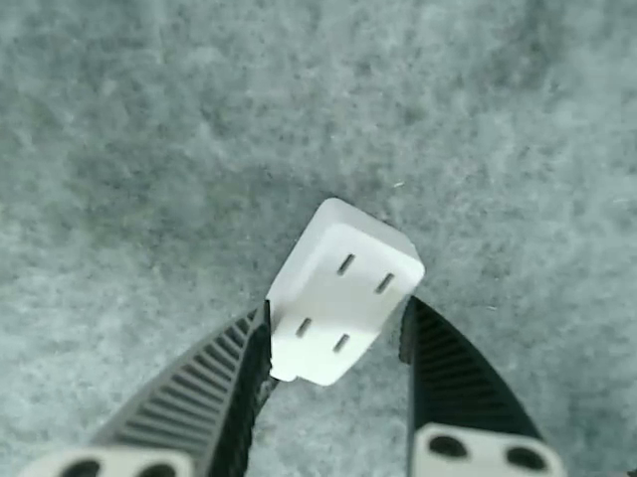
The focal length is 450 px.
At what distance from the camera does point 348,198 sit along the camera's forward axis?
134mm

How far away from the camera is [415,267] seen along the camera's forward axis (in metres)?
0.123

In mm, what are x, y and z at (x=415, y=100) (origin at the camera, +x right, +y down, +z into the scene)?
(27, -38, 123)

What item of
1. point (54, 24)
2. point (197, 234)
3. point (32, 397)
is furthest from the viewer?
point (32, 397)

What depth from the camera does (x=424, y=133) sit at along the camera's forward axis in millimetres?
127

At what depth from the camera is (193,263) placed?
0.140 m

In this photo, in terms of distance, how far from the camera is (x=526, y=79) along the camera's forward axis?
122 millimetres

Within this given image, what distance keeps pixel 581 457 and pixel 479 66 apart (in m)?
0.165

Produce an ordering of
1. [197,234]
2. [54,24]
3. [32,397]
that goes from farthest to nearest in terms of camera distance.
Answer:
[32,397] → [197,234] → [54,24]

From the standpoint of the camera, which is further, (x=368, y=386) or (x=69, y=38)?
(x=368, y=386)

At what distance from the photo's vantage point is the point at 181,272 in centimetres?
14.1

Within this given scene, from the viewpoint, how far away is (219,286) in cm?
14.4

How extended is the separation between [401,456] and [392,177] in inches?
4.56

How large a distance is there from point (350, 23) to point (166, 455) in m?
0.104

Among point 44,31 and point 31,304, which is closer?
point 44,31

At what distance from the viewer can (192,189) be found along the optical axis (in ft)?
0.428

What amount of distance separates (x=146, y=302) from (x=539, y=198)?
0.418 ft

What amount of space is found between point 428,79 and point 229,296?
0.290 feet

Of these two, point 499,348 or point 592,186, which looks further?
point 499,348

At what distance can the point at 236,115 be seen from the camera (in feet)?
0.402

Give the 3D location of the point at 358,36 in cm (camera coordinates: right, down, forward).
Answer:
(1.1, -5.2, 11.6)

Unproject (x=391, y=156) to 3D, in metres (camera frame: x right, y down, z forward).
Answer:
(0.022, -0.024, 0.129)

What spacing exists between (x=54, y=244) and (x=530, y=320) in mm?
156
